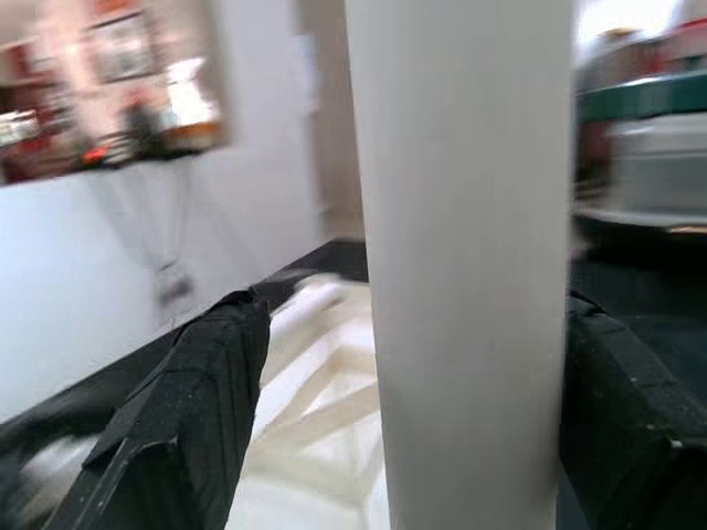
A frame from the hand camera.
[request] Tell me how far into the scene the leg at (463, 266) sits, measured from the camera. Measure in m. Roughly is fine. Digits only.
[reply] 0.07
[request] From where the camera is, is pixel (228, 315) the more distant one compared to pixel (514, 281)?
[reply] yes
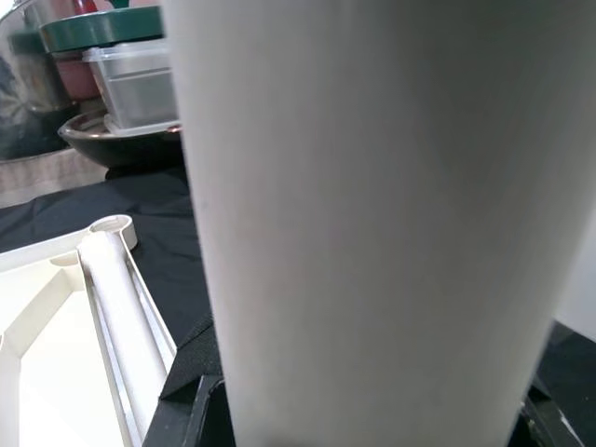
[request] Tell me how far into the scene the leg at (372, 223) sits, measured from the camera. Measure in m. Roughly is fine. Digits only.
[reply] 0.05
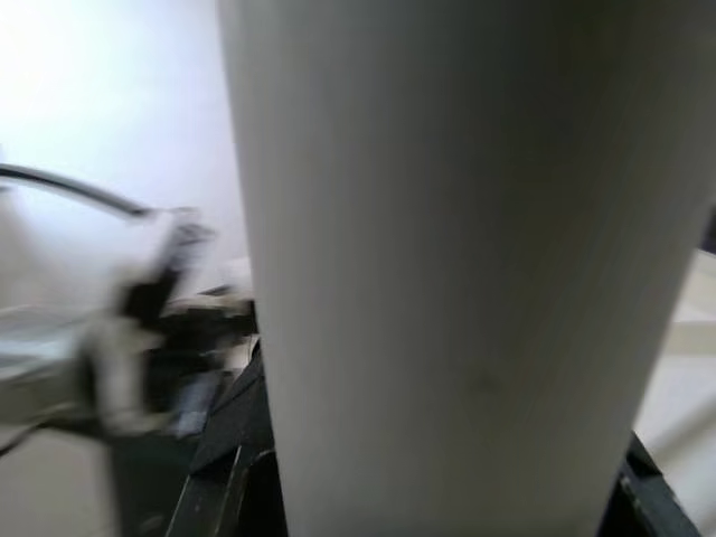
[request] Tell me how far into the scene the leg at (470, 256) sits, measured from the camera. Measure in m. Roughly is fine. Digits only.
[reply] 0.05
